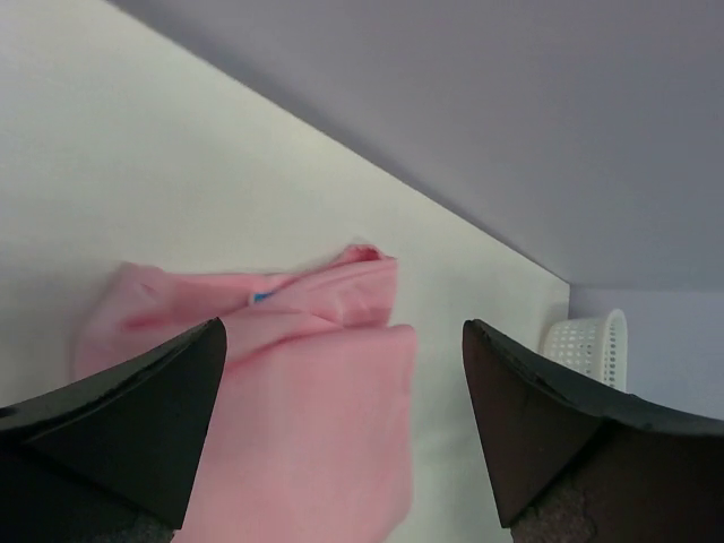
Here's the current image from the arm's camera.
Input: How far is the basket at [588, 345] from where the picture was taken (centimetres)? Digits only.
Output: 61.3
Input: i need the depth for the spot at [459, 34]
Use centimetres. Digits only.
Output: 19.8
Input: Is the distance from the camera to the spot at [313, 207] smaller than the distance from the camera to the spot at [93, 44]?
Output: Nope.
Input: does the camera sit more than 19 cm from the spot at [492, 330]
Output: Nope.
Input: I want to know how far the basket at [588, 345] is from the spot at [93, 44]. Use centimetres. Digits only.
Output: 63.6
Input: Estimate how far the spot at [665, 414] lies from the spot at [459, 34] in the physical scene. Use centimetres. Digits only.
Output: 18.2
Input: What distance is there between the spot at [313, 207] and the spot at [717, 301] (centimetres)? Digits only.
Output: 73.6
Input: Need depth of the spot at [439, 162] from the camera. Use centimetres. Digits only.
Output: 34.1
